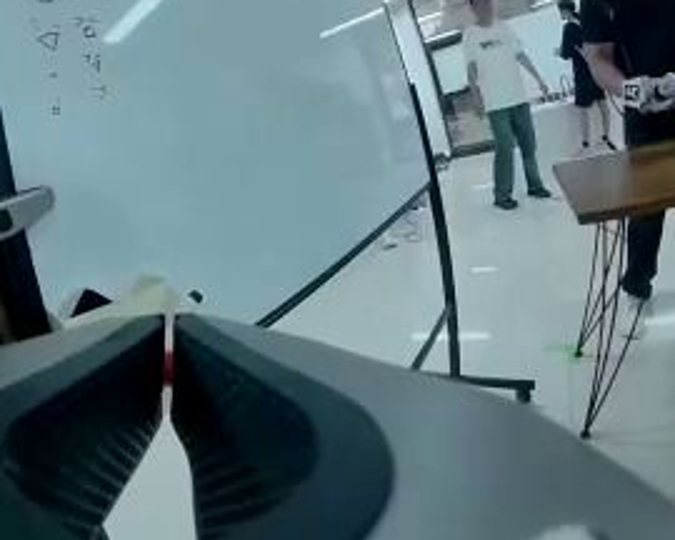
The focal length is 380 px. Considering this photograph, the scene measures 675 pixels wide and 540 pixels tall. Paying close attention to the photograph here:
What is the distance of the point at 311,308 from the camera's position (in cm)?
232.1

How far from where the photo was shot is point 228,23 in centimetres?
41.0

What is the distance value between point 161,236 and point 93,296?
9.6 cm

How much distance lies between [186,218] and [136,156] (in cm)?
9.3

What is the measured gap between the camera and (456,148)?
18.148ft

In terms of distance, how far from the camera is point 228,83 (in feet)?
1.381

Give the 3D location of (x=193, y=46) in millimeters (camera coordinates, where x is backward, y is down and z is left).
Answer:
(-368, -257, 155)

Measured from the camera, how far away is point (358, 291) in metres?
2.463

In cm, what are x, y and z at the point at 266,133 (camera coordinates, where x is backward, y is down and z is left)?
(-49.0, -18.1, 8.9)

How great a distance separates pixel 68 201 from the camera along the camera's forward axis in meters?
0.288

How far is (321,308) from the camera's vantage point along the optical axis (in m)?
2.310

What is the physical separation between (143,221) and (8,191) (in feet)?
0.468

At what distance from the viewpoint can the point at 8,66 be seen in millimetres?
210

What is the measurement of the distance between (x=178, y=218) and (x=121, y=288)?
9.9cm

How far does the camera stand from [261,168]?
0.488m

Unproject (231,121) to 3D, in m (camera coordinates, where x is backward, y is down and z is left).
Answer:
(-0.432, -0.180, 0.123)
